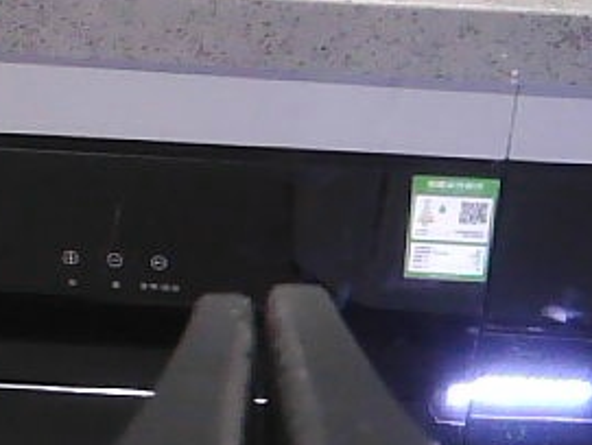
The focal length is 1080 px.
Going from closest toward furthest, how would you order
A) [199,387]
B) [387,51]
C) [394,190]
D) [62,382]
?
[199,387], [387,51], [394,190], [62,382]

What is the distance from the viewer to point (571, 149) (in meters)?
0.556

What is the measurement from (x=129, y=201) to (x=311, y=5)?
5.92 inches

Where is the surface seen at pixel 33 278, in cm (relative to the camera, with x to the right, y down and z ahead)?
(-14.5, 3.1, 60.7)

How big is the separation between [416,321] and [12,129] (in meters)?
0.244

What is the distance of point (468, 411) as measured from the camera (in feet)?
2.137

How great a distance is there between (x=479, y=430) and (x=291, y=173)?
0.664ft

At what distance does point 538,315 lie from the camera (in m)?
0.614

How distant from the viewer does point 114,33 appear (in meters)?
0.521

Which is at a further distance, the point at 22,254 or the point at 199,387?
the point at 22,254

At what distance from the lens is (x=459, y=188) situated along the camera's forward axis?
0.572m

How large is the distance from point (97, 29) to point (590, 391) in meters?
0.346

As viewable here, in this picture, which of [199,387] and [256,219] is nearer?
[199,387]

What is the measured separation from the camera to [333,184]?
572mm

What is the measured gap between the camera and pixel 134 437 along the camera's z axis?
9.0 centimetres

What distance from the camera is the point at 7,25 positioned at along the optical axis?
1.703 feet

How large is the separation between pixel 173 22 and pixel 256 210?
0.385ft

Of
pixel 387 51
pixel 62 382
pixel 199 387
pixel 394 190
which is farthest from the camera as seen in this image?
pixel 62 382

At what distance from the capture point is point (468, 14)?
50.9 centimetres

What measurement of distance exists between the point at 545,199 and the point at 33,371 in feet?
0.978

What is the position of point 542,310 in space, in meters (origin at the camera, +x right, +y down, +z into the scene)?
(0.134, 0.047, 0.613)

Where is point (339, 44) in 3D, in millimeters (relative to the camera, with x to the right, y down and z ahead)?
(21, -85, 519)

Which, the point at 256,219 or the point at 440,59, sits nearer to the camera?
the point at 440,59
